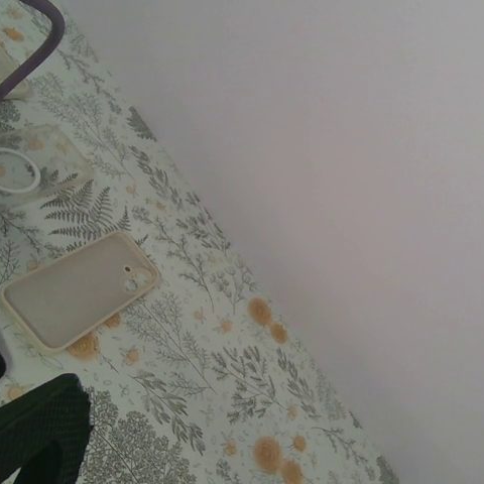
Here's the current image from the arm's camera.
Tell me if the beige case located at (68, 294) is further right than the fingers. nope
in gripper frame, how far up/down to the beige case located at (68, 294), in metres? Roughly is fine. It's 0.15 m down.
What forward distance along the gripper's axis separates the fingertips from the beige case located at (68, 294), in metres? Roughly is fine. Around 0.28 m forward.
